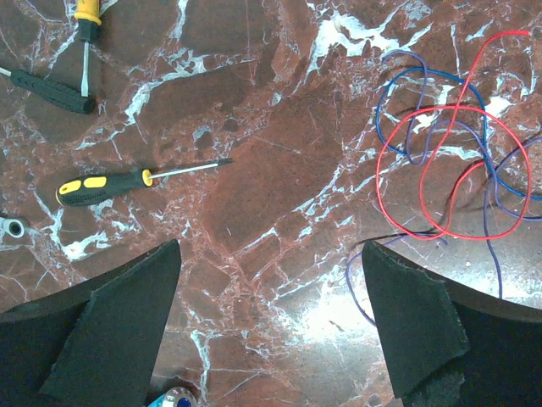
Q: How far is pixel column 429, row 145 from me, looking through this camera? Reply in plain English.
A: It's about 25.7 centimetres away.
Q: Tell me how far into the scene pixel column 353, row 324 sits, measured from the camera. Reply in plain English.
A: That's 29.0 centimetres.
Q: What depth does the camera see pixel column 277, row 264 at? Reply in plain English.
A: Pixel column 277, row 264 sits about 29.1 centimetres away.
